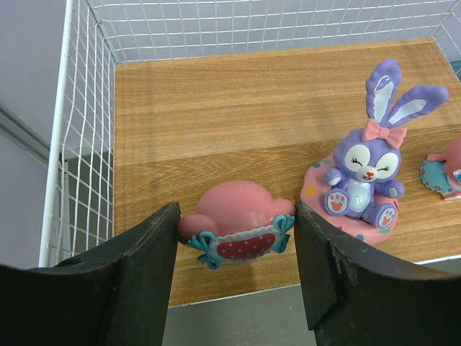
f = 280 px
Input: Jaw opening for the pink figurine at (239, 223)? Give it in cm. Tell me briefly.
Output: Roughly 3.8 cm.
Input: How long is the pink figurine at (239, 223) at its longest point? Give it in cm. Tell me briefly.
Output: Around 5.6 cm long.
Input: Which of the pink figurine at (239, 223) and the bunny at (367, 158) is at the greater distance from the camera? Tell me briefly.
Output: The more distant is the bunny.
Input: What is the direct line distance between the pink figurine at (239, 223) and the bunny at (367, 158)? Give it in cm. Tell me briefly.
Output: The distance is about 8.4 cm.
